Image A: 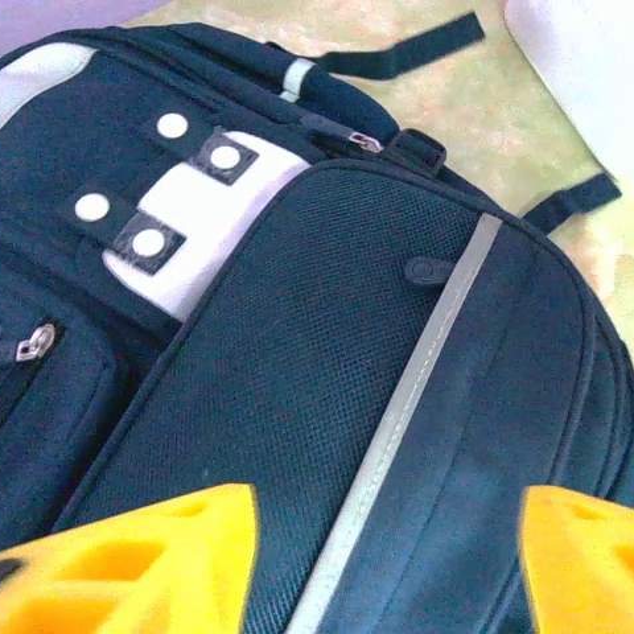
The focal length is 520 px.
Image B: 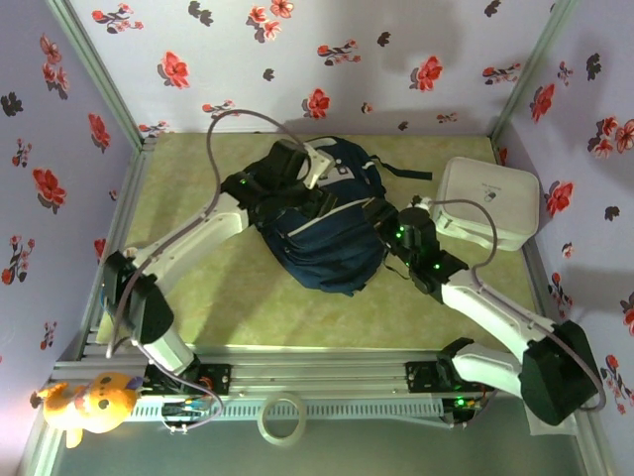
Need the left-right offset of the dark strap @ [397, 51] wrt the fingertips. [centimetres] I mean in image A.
right 0.3

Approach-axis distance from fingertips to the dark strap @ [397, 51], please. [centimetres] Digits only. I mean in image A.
41.5

